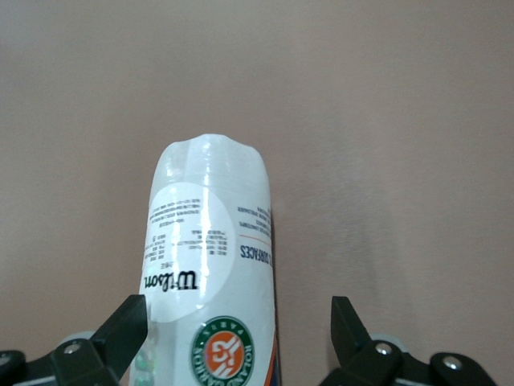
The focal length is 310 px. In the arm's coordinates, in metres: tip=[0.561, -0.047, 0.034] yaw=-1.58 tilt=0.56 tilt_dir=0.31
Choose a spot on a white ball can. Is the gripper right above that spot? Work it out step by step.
White ball can: pixel (206, 287)
Where the gripper would land: (239, 314)
Gap right in the image ≈ -0.009 m
Gap up in the image ≈ 0.011 m
Image right, in the arm's axes = (cos(yaw), sin(yaw)) = (cos(-1.58), sin(-1.58)) = (-0.009, -1.000)
Image up, in the arm's axes = (-sin(yaw), cos(yaw)) = (1.000, -0.009)
Move = gap right × image right + gap up × image up = -0.009 × (-0.009, -1.000) + 0.011 × (1.000, -0.009) = (0.011, 0.009) m
Goal = tip + move = (0.561, -0.047) + (0.011, 0.009) = (0.572, -0.038) m
Length of the move = √(0.011² + 0.009²) = 0.014 m
Lined up (within 0.02 m)? 0.014 < 0.02, so yes
